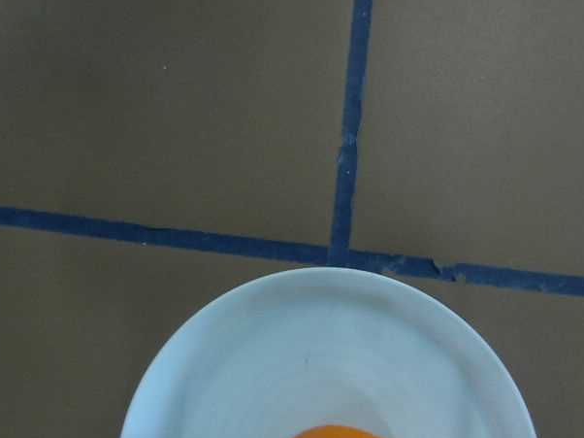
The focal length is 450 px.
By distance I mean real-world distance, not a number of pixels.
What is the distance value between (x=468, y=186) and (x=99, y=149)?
0.604 ft

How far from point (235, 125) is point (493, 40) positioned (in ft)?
0.451

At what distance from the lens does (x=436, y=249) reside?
21.7 centimetres

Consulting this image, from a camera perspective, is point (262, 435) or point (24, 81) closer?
point (262, 435)

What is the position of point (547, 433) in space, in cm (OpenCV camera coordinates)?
(11.9, 10.0, 20.6)

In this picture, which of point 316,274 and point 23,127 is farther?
point 23,127

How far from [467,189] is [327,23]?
0.360 feet

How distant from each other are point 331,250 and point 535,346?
10.7cm

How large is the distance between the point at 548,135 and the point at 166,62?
195mm

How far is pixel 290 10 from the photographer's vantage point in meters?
0.232

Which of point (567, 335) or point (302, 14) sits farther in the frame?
point (302, 14)

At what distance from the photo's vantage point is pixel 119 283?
219 millimetres

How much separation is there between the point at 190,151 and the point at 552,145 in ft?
0.584

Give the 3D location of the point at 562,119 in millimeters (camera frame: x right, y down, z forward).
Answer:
(133, -49, 219)

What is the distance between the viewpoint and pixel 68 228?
0.227m

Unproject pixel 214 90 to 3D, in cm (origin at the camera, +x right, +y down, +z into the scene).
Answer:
(-3.9, -6.5, 22.9)

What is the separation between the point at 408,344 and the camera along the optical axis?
0.208 metres

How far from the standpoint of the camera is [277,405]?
0.700 ft

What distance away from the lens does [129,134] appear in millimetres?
227

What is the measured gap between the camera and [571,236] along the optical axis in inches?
8.43

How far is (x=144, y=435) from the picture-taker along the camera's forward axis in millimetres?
205
